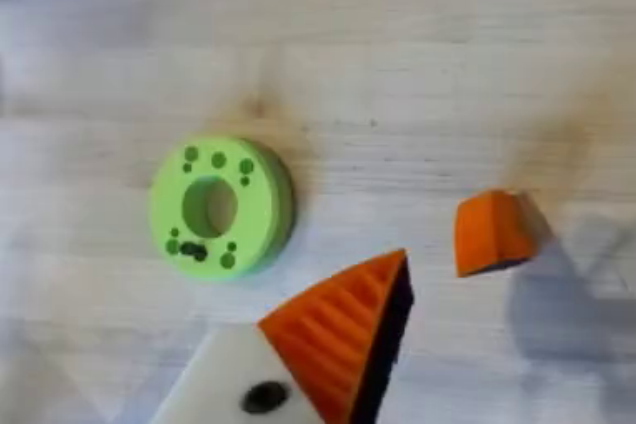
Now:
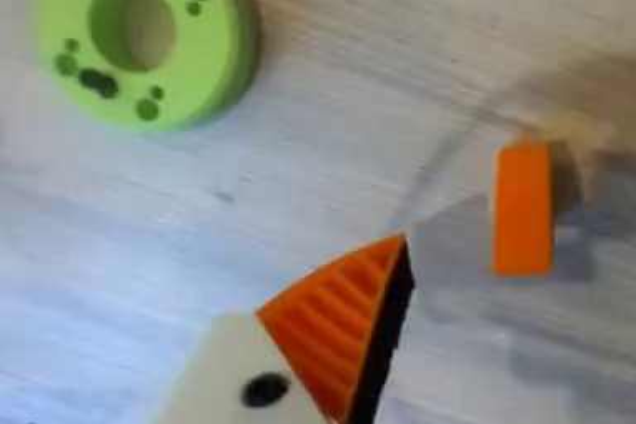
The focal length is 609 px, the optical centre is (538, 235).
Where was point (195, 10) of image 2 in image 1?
[246, 182]
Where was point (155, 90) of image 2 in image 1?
[230, 245]
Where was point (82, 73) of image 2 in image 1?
[182, 247]
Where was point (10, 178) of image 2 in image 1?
[149, 345]
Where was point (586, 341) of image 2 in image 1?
[595, 350]
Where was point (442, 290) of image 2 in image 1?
[466, 339]
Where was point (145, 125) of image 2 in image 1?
[228, 273]
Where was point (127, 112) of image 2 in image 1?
[215, 266]
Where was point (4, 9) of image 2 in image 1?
[133, 226]
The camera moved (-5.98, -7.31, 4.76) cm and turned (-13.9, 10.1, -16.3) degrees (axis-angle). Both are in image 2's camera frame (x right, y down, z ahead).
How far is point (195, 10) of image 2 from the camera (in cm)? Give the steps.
Match in image 1: (246, 182)
Lens distortion: small
Corrected for the turn = (246, 182) rotated by (13.9, -10.1, 16.3) degrees = (128, -102)
Disparity in y = -102 − 10 = -112 px
Pixels from centre = -102 − 235 = -337 px
Depth = (focal length × move down − pixels from centre × move ahead) ÷ disparity = (609 × (-7.31) − (-337) × 4.76) ÷ (-112) = (-4451.79 − (-1604.12)) ÷ (-112) = -2847.67 ÷ (-112) = 25.4 cm
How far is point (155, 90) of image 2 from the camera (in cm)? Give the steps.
Match in image 1: (230, 245)
Lens distortion: small
Corrected for the turn = (230, 245) rotated by (13.9, -10.1, 16.3) degrees = (97, -32)
Disparity in y = -32 − 90 = -122 px
Pixels from centre = -32 − 235 = -267 px
Depth = (focal length × move down − pixels from centre × move ahead) ÷ disparity = (609 × (-7.31) − (-267) × 4.76) ÷ (-122) = (-4451.79 − (-1270.92)) ÷ (-122) = -3180.87 ÷ (-122) = 26.1 cm
